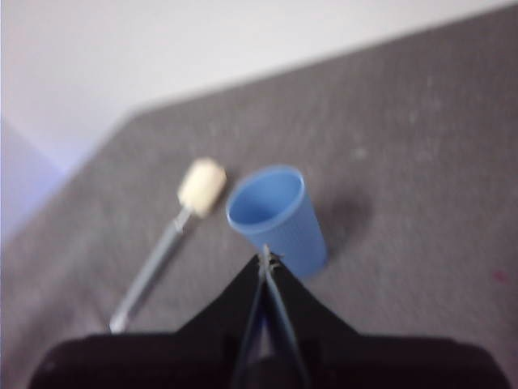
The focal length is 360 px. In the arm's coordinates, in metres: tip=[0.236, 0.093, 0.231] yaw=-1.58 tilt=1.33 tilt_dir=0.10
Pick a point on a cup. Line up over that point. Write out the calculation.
Cup: at (270, 211)
Going straight down, the gripper lands: below the image
Gap right in the image ≈ -0.057 m
Gap up in the image ≈ 0.223 m
Image right, in the arm's axes = (cos(yaw), sin(yaw)) = (cos(-1.58), sin(-1.58)) = (-0.009, -1.000)
Image up, in the arm's axes = (-sin(yaw), cos(yaw)) = (1.000, -0.009)
Move = gap right × image right + gap up × image up = -0.057 × (-0.009, -1.000) + 0.223 × (1.000, -0.009) = (0.224, 0.055) m
Goal = tip + move = (0.236, 0.093) + (0.224, 0.055) = (0.460, 0.148) m
Length of the move = √(0.224² + 0.055²) = 0.231 m
Lined up to begin with (within 0.02 m)? 0.231 ≥ 0.02, so no
